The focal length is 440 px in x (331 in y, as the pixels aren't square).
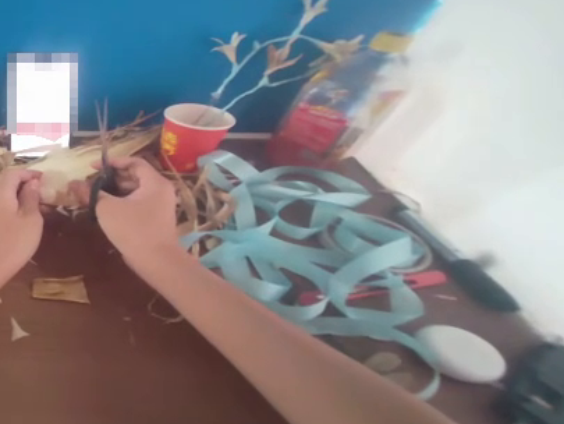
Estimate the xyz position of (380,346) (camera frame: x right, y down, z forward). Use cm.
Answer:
(6.4, 13.7, 46.5)

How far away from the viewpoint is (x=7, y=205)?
32.9 centimetres

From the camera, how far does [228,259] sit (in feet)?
1.498

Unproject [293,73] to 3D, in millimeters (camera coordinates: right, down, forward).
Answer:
(21, -202, 559)

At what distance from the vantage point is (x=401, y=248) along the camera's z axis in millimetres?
510

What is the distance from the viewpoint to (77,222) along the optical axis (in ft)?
1.411

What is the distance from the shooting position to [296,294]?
45.7cm

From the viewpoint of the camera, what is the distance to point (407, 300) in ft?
1.609

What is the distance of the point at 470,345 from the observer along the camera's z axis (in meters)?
0.470

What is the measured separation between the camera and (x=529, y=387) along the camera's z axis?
0.461 metres

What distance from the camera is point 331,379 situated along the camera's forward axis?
349 mm

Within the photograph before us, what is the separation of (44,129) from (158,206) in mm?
199

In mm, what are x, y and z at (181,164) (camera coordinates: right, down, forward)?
(-94, -70, 534)

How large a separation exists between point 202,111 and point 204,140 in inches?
1.84
